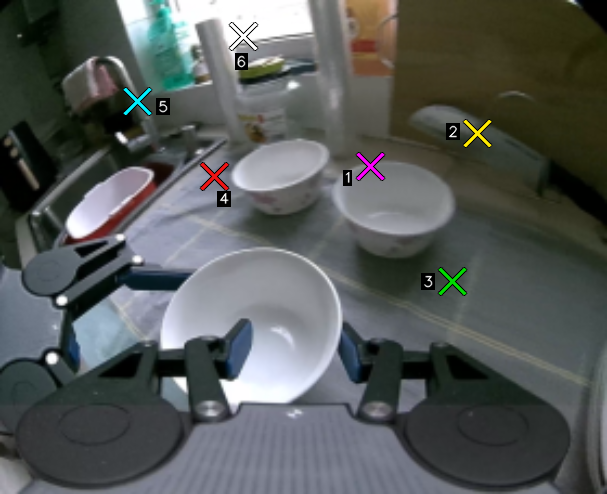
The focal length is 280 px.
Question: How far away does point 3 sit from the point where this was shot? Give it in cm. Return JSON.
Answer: {"estimate_cm": 23.3}

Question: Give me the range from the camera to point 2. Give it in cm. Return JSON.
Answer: {"estimate_cm": 24.1}

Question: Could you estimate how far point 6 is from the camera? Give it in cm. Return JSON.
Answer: {"estimate_cm": 53.0}

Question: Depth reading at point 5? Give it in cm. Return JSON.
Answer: {"estimate_cm": 49.5}

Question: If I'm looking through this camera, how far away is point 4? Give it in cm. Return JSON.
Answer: {"estimate_cm": 42.0}

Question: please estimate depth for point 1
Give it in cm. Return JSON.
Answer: {"estimate_cm": 27.4}

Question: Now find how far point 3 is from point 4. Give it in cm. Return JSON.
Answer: {"estimate_cm": 36.3}

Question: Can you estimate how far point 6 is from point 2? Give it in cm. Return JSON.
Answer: {"estimate_cm": 59.9}

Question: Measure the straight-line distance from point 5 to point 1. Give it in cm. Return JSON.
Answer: {"estimate_cm": 55.2}

